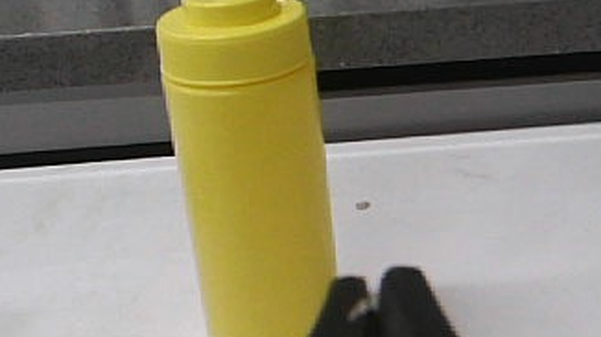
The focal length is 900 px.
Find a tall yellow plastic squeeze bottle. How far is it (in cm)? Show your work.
Location: (236, 45)
Opposite edges: (174, 140), (319, 115)
Span in the image = √((319 − 174)² + (140 − 115)²) = 147 px
Physical span ≈ 5.9 cm
Depth = focal length × physical span ÷ span in the image = 900 × 5.9 ÷ 147 = 36.1 cm
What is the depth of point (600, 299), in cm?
42.3
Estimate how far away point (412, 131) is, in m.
0.611
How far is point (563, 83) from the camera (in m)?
0.595
